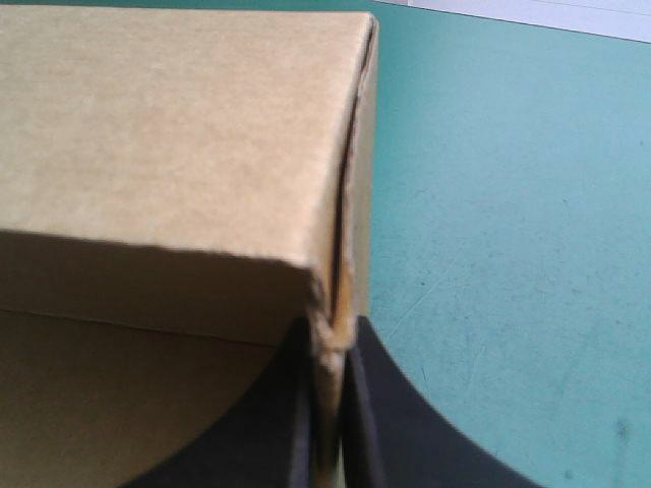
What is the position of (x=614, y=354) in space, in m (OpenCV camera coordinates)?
(0.155, 0.072, 0.271)

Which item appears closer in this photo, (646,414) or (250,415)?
(250,415)

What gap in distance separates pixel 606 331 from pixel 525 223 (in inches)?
3.20

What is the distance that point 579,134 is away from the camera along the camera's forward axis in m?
0.38

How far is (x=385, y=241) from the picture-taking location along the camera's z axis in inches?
12.72

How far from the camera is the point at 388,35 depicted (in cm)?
47.8

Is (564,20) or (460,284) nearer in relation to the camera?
(460,284)

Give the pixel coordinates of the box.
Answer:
(183, 131)

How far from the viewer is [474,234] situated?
324 millimetres

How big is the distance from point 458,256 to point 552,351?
74mm

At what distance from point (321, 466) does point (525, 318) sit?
0.727 ft

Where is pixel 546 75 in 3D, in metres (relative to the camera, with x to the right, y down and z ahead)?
(0.188, -0.122, 0.428)

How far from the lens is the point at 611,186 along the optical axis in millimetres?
347

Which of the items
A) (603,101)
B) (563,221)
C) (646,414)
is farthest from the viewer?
(603,101)

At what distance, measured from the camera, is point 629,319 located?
284mm

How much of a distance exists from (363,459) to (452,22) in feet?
1.61

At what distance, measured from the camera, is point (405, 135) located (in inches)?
15.23

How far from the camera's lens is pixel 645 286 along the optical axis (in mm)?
297
